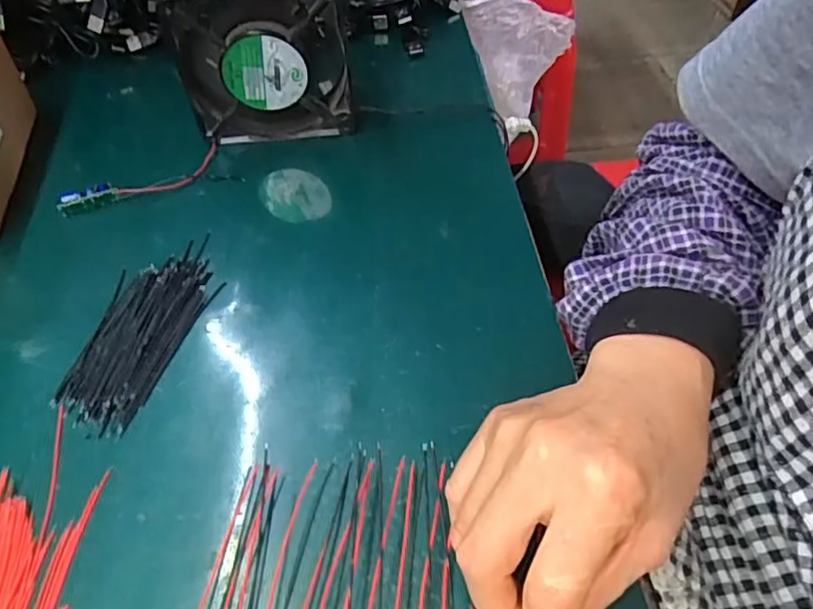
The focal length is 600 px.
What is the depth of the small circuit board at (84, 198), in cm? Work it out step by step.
Opposite edges: (56, 207), (117, 191)
Actual span ≈ 4.6 cm
Span in pixels = √((117 - 56)² + (207 - 191)²) = 63 px
Depth = focal length · actual span / span in pixels = 600 · 4.6 / 63 = 43.8 cm
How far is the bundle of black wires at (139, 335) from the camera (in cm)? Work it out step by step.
Opposite edges: (206, 236), (81, 422)
Actual span ≈ 14.0 cm
Span in pixels = √((206 - 81)² + (422 - 236)²) = 224 px
Depth = focal length · actual span / span in pixels = 600 · 14.0 / 224 = 37.5 cm
